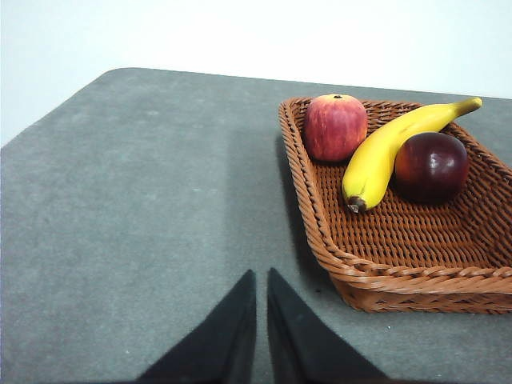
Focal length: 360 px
> Horizontally speaking, does the brown woven wicker basket near [416, 273] need to move left or right to be in the middle of the image?
Left
> To get the red apple near [335, 127] over to the brown woven wicker basket near [416, 273], would it have to go right or left in the image?
Right
> I need the dark maroon round fruit near [432, 166] at the red apple near [335, 127]. Do I move it left or right in the picture?
Left
> The red apple near [335, 127] needs to end up where the yellow banana near [392, 147] is; how far left/right, up/down and forward/back should it go by the camera's axes?
54 millimeters to the right, 22 millimeters down, 11 millimeters back
> Relative to where the red apple near [335, 127] is in the frame, is the brown woven wicker basket near [416, 273] up or down?
Down
> From the camera's point of view, does the dark maroon round fruit near [432, 166] need to move closer or farther to get to the brown woven wicker basket near [416, 273]?
Closer
> With fingers that open to 90 millimeters, is the red apple near [335, 127] too wide for the gripper to close around it?
No
